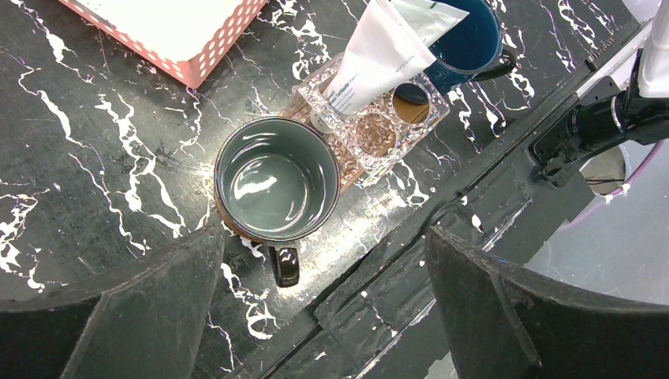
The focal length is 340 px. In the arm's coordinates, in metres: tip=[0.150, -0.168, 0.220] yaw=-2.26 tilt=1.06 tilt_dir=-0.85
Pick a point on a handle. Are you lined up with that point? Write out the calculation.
Handle: at (282, 254)
Going straight down, the gripper lands at: (287, 238)
Gap right in the picture ~ -0.002 m
Gap up in the picture ~ -0.010 m
Picture right, in the arm's axes = (cos(yaw), sin(yaw)) = (cos(-2.26), sin(-2.26)) = (-0.636, -0.772)
Picture up, in the arm's axes = (-sin(yaw), cos(yaw)) = (0.772, -0.636)
Move = gap right * picture right + gap up * picture up = -0.002 * (-0.636, -0.772) + (-0.010) * (0.772, -0.636) = (-0.006, 0.008) m
Goal = tip + move = (0.150, -0.168) + (-0.006, 0.008) = (0.144, -0.160) m
Distance to move = sqrt((-0.006)**2 + 0.008**2) = 0.010 m
Lined up (within 0.02 m)? 0.010 < 0.02, so yes
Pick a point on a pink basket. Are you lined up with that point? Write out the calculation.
Pink basket: at (191, 70)
Going straight down, the gripper lands at: (287, 238)
Gap right in the picture ~ -0.076 m
Gap up in the picture ~ 0.143 m
Picture right, in the arm's axes = (cos(yaw), sin(yaw)) = (cos(-2.26), sin(-2.26)) = (-0.636, -0.772)
Picture up, in the arm's axes = (-sin(yaw), cos(yaw)) = (0.772, -0.636)
Move = gap right * picture right + gap up * picture up = -0.076 * (-0.636, -0.772) + 0.143 * (0.772, -0.636) = (0.159, -0.032) m
Goal = tip + move = (0.150, -0.168) + (0.159, -0.032) = (0.309, -0.200) m
Distance to move = sqrt(0.159**2 + (-0.032)**2) = 0.162 m
Lined up (within 0.02 m)? 0.162 >= 0.02, so no
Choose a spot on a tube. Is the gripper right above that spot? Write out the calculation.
Tube: at (389, 55)
Going straight down, the gripper lands at: (287, 238)
Gap right in the picture ~ 0.046 m
Gap up in the picture ~ 0.106 m
Picture right, in the arm's axes = (cos(yaw), sin(yaw)) = (cos(-2.26), sin(-2.26)) = (-0.636, -0.772)
Picture up, in the arm's axes = (-sin(yaw), cos(yaw)) = (0.772, -0.636)
Move = gap right * picture right + gap up * picture up = 0.046 * (-0.636, -0.772) + 0.106 * (0.772, -0.636) = (0.053, -0.103) m
Goal = tip + move = (0.150, -0.168) + (0.053, -0.103) = (0.203, -0.271) m
Distance to move = sqrt(0.053**2 + (-0.103)**2) = 0.116 m
Lined up (within 0.02 m)? 0.116 >= 0.02, so no
